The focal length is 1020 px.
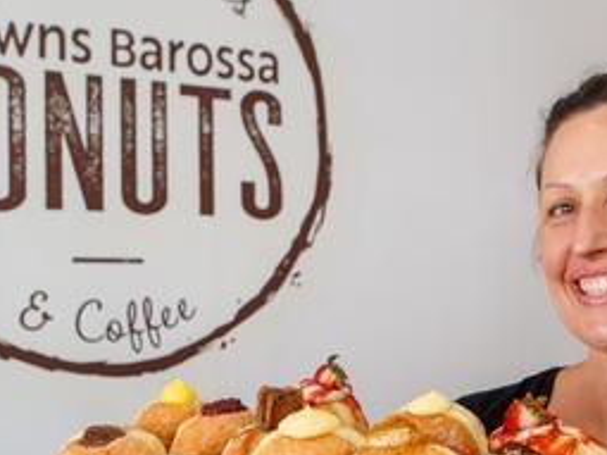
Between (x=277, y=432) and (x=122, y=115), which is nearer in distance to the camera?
(x=277, y=432)

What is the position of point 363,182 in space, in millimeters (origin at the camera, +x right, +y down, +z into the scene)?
(132, -98, 2252)

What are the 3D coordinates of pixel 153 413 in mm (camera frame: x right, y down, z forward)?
(-145, 181, 994)

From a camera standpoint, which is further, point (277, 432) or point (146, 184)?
point (146, 184)

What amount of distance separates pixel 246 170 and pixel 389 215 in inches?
14.7

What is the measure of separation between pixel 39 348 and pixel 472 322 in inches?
40.7

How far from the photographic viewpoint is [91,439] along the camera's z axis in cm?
89

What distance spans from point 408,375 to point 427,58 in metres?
0.73

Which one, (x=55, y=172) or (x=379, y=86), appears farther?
(x=379, y=86)

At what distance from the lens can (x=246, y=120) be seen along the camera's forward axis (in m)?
2.10

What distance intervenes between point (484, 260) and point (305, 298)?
1.71 ft

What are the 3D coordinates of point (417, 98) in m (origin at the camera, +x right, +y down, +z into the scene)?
(0.26, -0.29, 2.35)

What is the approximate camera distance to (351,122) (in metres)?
2.25

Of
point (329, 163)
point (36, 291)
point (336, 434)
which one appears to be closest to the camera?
point (336, 434)

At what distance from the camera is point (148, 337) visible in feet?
6.41

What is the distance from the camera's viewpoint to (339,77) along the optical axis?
2236mm

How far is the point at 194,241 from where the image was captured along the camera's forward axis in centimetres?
202

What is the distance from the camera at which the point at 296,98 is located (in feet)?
7.13

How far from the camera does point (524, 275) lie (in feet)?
8.17

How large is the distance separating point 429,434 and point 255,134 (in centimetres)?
136

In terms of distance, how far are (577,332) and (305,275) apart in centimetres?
93

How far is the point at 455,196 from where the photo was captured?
2.39 m

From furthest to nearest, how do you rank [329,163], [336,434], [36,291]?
[329,163] → [36,291] → [336,434]
